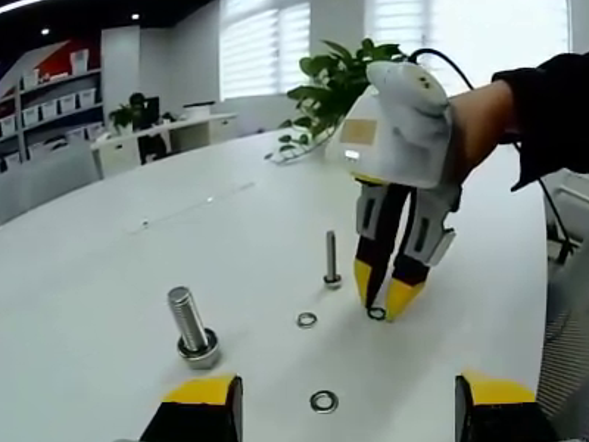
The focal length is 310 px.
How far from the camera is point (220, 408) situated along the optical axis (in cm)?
8.2

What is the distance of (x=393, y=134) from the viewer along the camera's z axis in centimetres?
16.0

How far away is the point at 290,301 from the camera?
0.296 m

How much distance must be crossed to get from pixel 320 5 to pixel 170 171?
262.0cm

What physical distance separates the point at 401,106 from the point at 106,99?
18.722 ft

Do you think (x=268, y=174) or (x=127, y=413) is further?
(x=268, y=174)

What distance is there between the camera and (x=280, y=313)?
280mm

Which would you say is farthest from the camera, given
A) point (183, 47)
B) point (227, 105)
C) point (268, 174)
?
point (183, 47)

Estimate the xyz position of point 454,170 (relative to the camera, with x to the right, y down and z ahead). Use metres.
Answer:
(0.109, -0.037, 0.194)

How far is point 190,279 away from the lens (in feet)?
1.130

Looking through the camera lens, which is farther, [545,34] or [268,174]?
[545,34]

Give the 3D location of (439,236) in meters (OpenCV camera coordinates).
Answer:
(0.103, 0.010, 0.204)

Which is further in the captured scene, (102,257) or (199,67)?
(199,67)

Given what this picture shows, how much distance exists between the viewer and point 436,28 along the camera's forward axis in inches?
74.42

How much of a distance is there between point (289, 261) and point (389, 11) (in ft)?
8.642

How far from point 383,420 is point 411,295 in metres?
0.102

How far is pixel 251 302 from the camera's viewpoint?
297mm

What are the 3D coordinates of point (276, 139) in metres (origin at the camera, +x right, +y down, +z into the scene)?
(-0.081, -0.336, 1.253)

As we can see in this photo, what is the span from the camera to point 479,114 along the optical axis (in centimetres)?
19.2

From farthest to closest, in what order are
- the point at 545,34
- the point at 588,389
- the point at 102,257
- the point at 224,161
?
the point at 545,34
the point at 224,161
the point at 102,257
the point at 588,389

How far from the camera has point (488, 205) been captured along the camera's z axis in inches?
19.51

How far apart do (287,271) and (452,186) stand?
20.6 cm

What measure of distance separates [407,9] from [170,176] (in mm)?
2324
